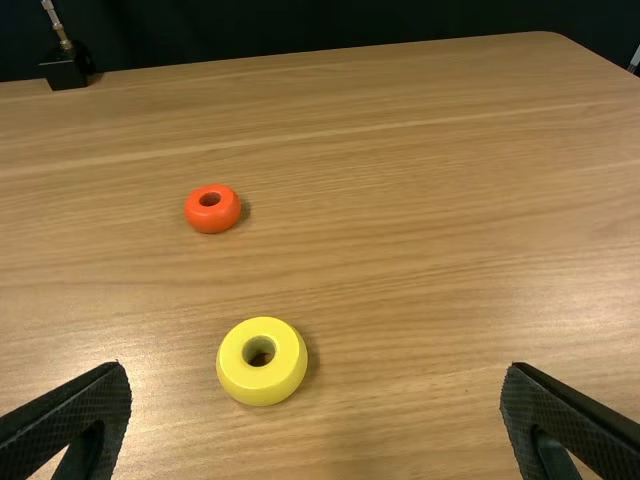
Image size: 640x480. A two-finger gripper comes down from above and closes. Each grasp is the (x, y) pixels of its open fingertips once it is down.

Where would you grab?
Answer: [[174, 226], [254, 204]]

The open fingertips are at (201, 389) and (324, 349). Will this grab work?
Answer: Yes

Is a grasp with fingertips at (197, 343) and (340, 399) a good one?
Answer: Yes

